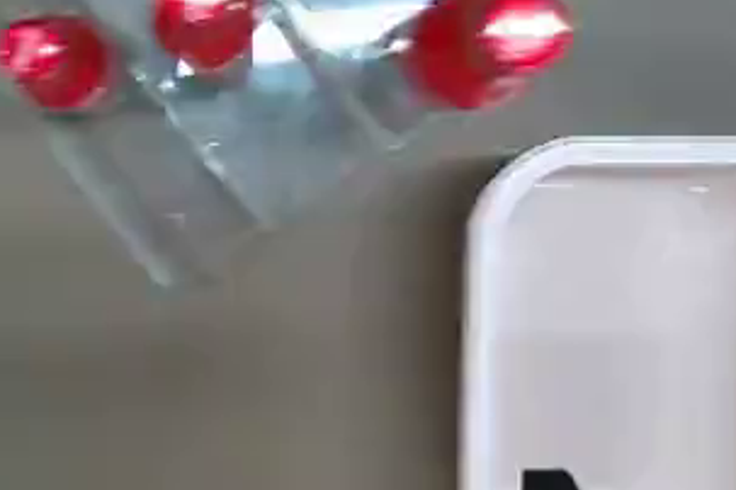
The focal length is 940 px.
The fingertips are 48.3 cm off the table.
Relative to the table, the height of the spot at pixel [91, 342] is 0.0 cm.
